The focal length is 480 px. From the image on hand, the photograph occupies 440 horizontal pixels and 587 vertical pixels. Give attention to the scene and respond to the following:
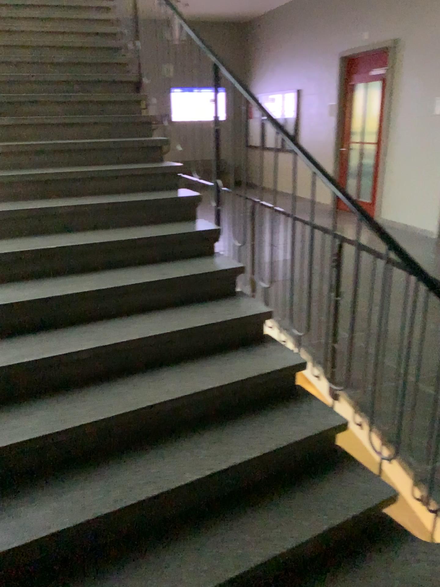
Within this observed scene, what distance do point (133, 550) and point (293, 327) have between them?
2388 millimetres

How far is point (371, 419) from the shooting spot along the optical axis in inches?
89.7

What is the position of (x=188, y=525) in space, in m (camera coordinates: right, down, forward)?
(-0.11, 0.85, 1.74)

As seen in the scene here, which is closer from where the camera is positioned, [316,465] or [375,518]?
[375,518]

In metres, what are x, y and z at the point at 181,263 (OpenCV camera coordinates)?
(-0.21, -0.13, 2.68)

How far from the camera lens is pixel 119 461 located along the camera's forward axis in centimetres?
186

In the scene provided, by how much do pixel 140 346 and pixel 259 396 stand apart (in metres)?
0.60

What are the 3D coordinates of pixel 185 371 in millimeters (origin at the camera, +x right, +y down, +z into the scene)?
(-152, 385, 2205)

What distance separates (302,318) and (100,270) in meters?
1.63

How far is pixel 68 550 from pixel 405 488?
4.69ft

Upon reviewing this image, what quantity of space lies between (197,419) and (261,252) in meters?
1.89

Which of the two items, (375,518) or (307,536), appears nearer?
(307,536)

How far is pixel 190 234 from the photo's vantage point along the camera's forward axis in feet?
9.30

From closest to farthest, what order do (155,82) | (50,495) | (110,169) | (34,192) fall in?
(50,495), (34,192), (110,169), (155,82)

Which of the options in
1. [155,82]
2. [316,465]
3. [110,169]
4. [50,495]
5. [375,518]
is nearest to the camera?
[50,495]

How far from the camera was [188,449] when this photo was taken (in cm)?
190

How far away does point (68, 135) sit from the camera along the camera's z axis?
3441 mm

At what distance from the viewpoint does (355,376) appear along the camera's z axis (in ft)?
8.89

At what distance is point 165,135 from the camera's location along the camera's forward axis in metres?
3.49

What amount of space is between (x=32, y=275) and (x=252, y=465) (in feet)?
4.80

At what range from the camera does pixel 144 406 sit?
1.95 meters

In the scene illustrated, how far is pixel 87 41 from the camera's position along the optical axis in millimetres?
4488

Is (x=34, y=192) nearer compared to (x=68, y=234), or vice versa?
(x=68, y=234)
